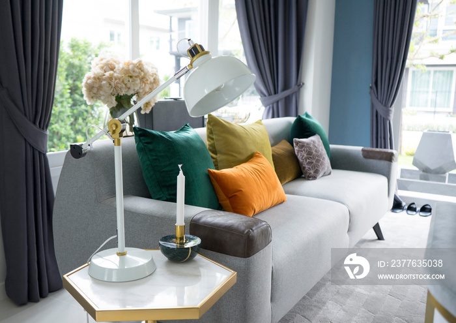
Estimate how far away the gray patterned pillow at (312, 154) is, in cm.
301.8
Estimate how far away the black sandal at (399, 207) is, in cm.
412.9
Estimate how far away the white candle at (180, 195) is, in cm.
131.4
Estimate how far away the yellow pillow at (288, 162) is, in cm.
293.2
